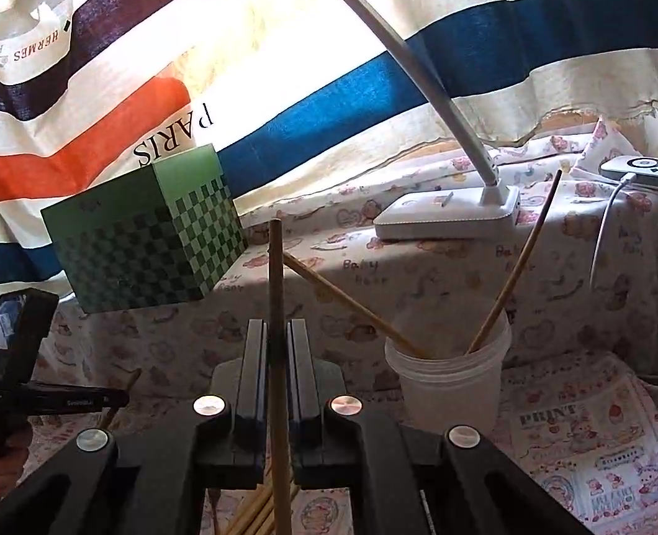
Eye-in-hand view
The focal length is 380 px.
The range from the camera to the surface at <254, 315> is 36.2 centimetres.
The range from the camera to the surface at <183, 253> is 32.0 centimetres.
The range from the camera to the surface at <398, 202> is 37.4 centimetres.
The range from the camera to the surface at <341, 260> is 33.9 centimetres.
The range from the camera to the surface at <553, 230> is 28.7 centimetres.
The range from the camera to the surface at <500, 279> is 30.9 centimetres.
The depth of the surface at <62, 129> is 35.4 centimetres.
